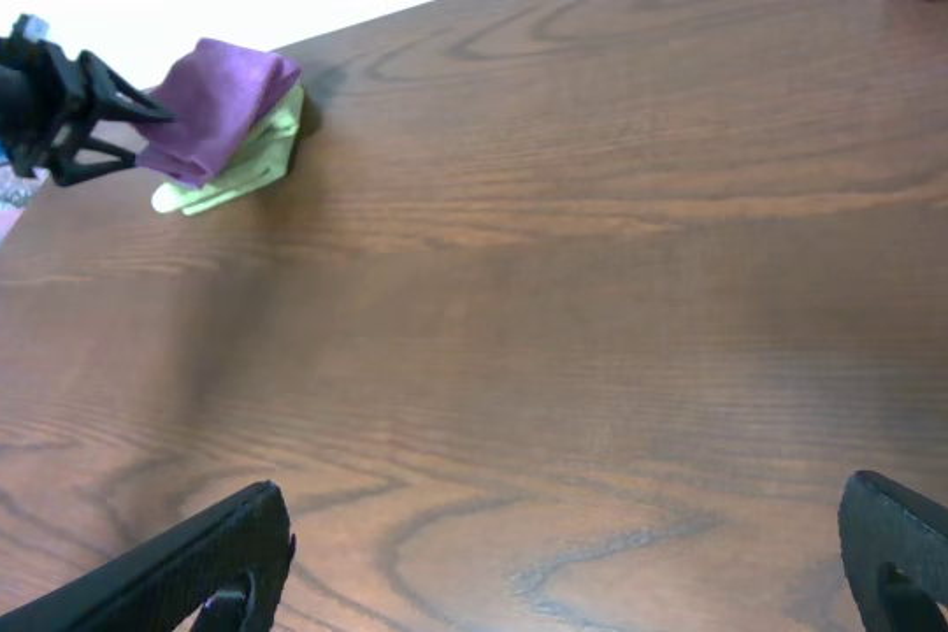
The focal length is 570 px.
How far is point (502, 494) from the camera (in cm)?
33.6
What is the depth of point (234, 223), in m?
0.585
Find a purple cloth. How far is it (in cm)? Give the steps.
Location: (227, 81)
Edge pixels: (154, 169), (253, 51)
Apparent size = √((253 - 154)² + (169 - 51)²) = 154 px
Actual size ≈ 15.4 cm
Depth = focal length × actual size / apparent size = 570 × 15.4 / 154 = 57.0 cm
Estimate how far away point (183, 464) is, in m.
0.451
